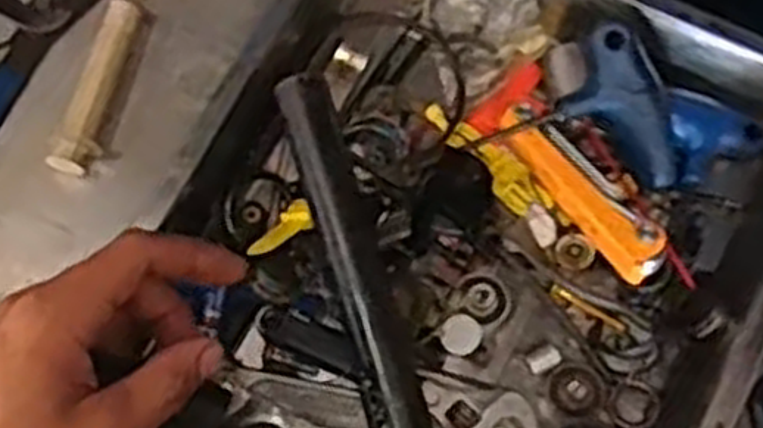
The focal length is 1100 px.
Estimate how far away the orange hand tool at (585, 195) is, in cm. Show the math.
Edge pixels: (504, 127), (656, 276)
Real size parallel to the image plane ≈ 10.7 cm
Apparent size = √((656 − 504)² + (276 − 127)²) = 213 px
Depth = focal length × real size / apparent size = 1100 × 10.7 / 213 = 55.3 cm
